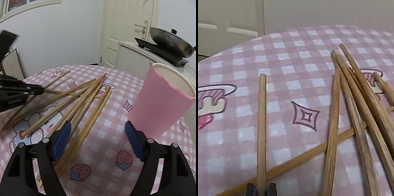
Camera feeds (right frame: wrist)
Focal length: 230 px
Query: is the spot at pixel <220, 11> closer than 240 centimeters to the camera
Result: yes
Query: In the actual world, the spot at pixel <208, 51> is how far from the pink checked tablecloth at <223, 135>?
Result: 140.2 centimeters
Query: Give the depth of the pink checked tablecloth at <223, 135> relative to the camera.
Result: 16.4 centimeters
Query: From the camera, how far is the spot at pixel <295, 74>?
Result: 22.1 centimeters
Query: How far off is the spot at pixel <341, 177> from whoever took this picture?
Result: 14.6 centimeters
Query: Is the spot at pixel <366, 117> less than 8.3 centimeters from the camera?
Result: no
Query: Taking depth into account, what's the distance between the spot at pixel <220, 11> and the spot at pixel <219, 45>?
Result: 25.6 centimeters
